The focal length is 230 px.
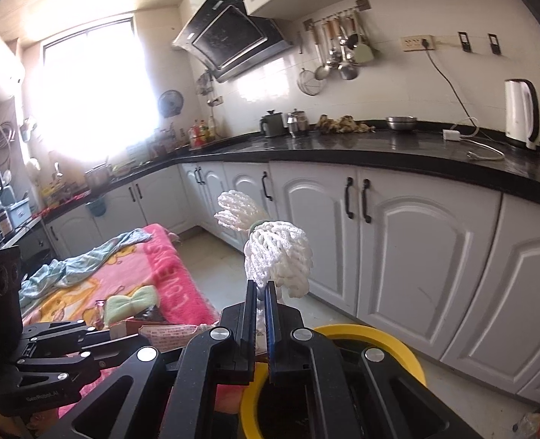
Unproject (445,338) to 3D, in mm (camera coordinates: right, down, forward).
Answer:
(548, 355, 493)

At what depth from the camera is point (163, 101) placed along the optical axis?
2.026 m

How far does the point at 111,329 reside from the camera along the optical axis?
0.135 metres

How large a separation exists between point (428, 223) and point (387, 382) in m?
0.544

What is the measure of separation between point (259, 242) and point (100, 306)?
50.2cm

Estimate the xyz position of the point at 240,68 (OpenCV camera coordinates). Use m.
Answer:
(-0.203, -1.133, 1.471)

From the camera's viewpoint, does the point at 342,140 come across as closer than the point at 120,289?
No

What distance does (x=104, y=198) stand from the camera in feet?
4.836

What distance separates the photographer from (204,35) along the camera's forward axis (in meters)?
1.254

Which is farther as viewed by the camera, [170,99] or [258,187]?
[170,99]

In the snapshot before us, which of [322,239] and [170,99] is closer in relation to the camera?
[322,239]

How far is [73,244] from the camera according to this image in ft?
4.407

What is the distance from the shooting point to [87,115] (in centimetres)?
156.3

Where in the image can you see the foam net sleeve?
(277, 255)

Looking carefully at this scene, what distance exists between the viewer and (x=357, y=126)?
3.166 feet

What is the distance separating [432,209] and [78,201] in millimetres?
2051

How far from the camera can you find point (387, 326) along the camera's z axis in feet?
2.254

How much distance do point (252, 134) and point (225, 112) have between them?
1.753 feet
